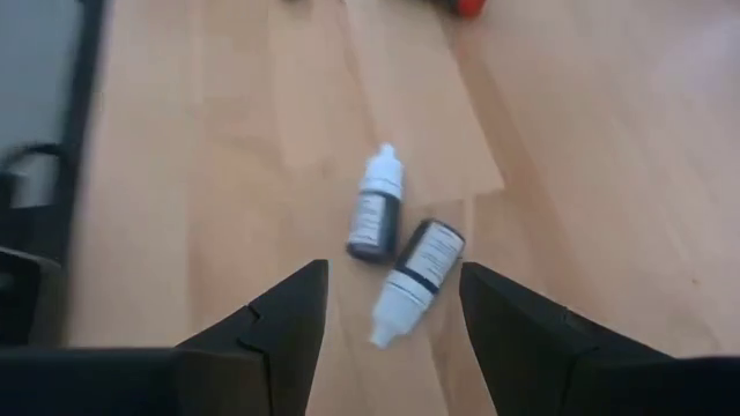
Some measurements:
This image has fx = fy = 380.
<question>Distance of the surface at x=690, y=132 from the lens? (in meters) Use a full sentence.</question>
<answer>From the viewpoint of this photo, the surface at x=690, y=132 is 0.156 metres away.</answer>
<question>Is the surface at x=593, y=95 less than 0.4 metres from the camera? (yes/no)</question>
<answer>Yes</answer>
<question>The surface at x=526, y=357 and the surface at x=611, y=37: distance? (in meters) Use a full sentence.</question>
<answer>The surface at x=526, y=357 and the surface at x=611, y=37 sit about 0.181 metres from each other.</answer>
